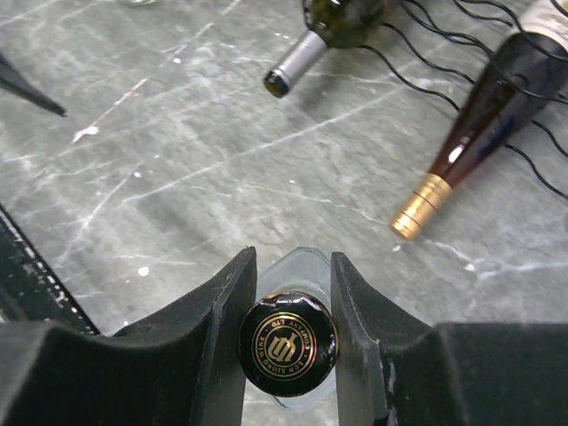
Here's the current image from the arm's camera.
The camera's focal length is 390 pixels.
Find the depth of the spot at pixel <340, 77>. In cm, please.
~43.0 cm.

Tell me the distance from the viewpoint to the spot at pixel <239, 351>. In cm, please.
~11.3 cm.

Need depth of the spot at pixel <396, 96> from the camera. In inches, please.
~16.5 in.

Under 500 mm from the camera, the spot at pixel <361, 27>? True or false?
True.

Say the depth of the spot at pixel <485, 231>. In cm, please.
~38.0 cm.

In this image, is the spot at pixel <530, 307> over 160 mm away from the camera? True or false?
True.

